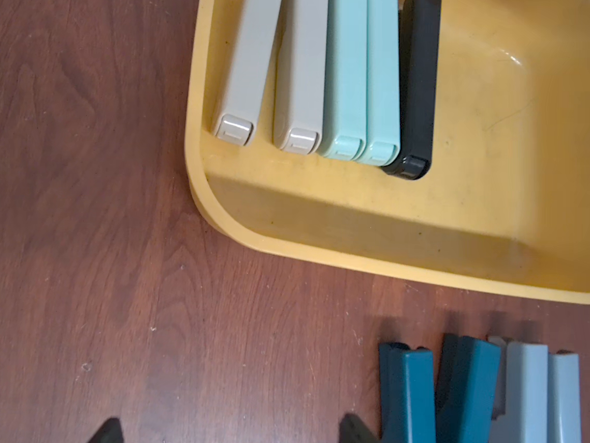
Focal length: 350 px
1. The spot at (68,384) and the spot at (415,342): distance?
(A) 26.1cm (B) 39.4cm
A
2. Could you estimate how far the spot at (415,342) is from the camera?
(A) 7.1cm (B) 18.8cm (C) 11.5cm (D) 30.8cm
D
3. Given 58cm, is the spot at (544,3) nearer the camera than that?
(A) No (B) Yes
B
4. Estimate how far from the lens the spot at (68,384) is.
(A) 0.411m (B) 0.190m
B
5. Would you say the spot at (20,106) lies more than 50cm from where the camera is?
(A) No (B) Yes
A
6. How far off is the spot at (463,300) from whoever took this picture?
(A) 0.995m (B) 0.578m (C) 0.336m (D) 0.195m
C
